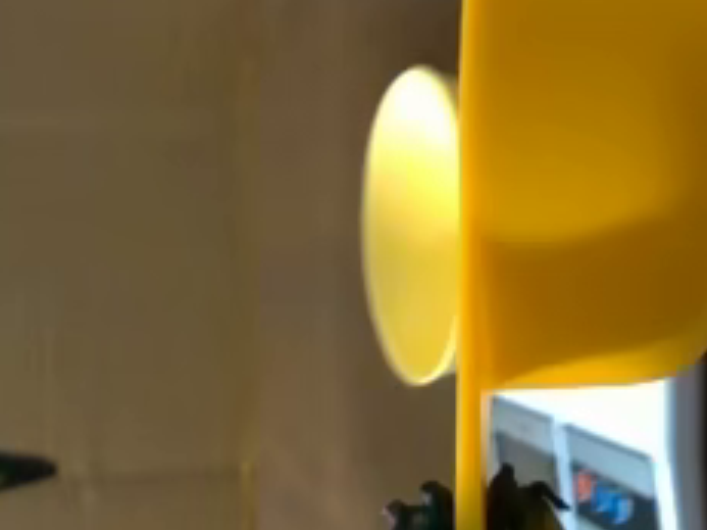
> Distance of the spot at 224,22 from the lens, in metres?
1.142 metres
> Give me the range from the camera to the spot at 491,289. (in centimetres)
9.2 centimetres
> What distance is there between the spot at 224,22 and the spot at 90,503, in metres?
0.558 metres
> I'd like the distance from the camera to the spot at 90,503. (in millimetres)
1138 millimetres
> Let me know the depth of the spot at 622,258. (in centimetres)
9.3 centimetres
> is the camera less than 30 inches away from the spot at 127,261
nope
